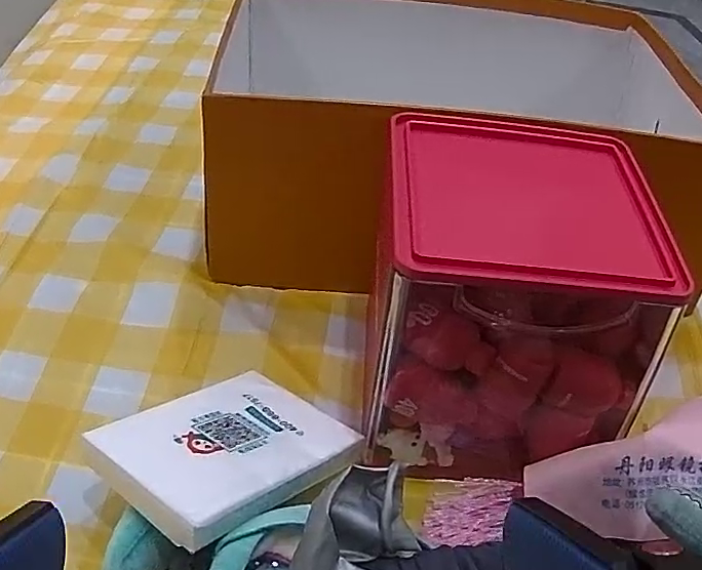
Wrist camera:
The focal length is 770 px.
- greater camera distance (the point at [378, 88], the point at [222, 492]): The point at [378, 88].
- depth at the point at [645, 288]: 10 inches.
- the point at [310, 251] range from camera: 16 inches.
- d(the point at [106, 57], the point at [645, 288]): 21 inches.
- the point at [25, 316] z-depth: 15 inches.
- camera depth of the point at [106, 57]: 25 inches.
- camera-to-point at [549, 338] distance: 11 inches.
